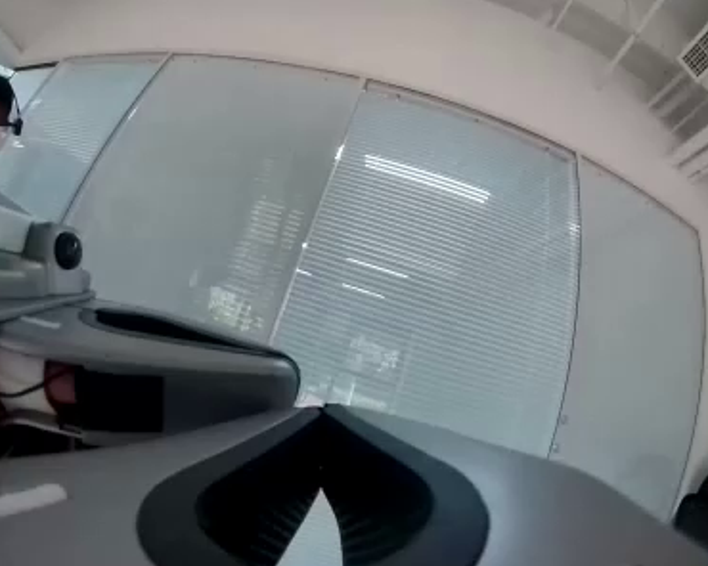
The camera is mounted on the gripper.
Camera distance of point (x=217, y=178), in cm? 96.6 cm
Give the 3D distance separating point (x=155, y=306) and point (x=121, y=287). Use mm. 171 mm
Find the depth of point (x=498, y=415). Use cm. 94.0 cm
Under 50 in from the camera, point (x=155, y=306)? Yes
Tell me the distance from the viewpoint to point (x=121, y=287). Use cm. 85.5 cm
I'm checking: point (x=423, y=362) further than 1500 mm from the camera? No
